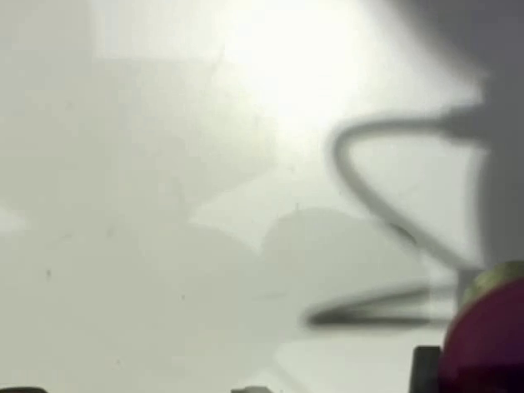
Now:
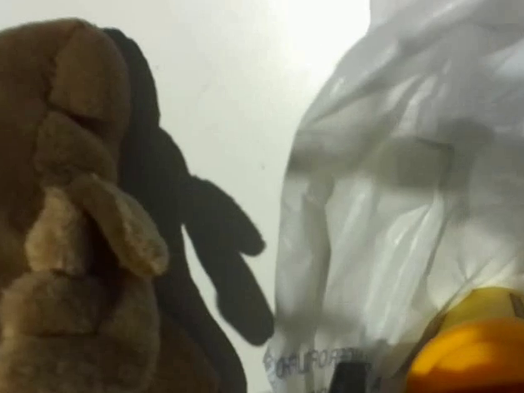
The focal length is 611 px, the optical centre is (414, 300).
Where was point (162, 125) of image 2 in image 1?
out of view
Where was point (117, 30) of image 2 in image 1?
[39, 389]
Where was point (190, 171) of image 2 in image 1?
out of view
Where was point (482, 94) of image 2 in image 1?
out of view
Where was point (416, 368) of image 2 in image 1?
out of view
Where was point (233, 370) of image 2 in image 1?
out of view
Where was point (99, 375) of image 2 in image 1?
out of view
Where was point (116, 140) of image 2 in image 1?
out of view
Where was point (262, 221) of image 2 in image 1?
out of view
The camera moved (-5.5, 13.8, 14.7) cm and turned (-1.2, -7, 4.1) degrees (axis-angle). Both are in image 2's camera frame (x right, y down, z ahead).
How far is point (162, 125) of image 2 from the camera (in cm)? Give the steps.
In image 1: out of view, so can't triangulate
Depth ≈ 20.1 cm
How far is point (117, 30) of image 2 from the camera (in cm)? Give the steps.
In image 1: (39, 389)
Lens distortion: small
Corrected for the turn = (39, 389) rotated by (1.2, 7, -4.1) degrees = (142, 393)
Disparity in y = 393 - 30 = 363 px
Pixels from centre = 393 - 300 = 93 px
Depth = (focal length × move down - pixels from centre × move ahead) / disparity = (611 × 13.8 - 93 × 14.7) / 363 = (8431.8 - 1367.1) / 363 = 7064.7 / 363 = 19.5 cm
